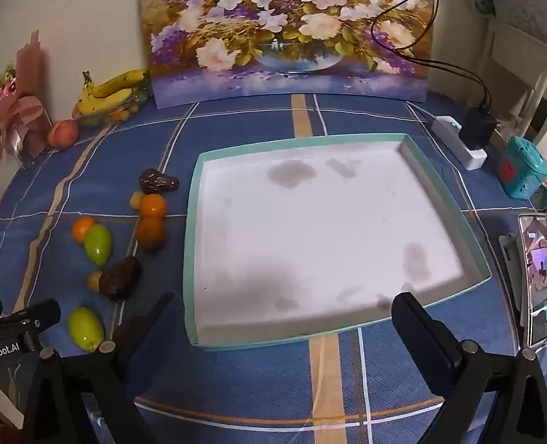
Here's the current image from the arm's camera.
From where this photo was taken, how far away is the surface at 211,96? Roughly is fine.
44 centimetres

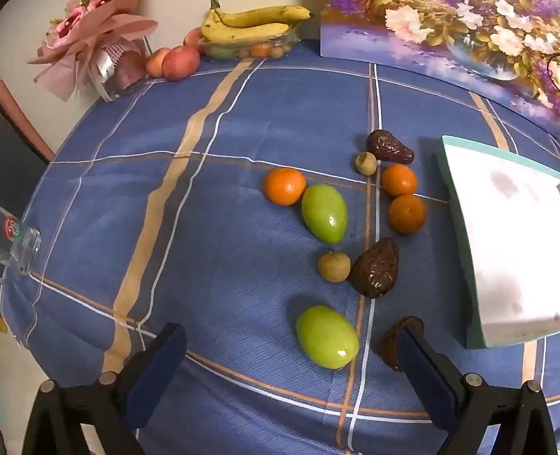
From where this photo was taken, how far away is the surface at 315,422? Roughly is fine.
15 centimetres

